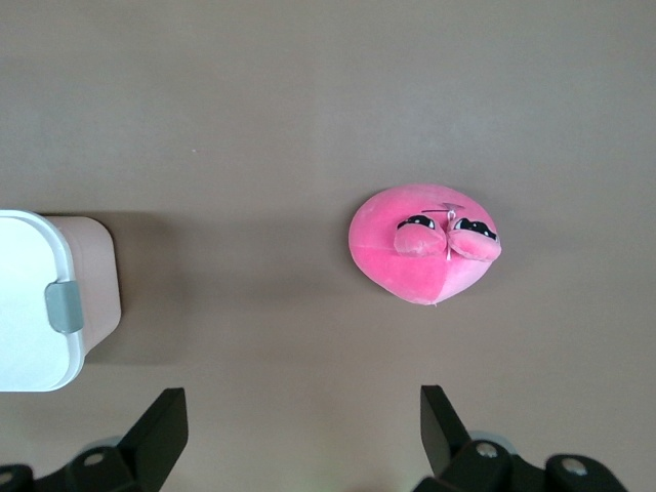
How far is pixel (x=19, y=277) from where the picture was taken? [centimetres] 47.8
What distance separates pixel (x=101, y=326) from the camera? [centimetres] 57.2
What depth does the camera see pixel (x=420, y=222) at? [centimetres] 40.9
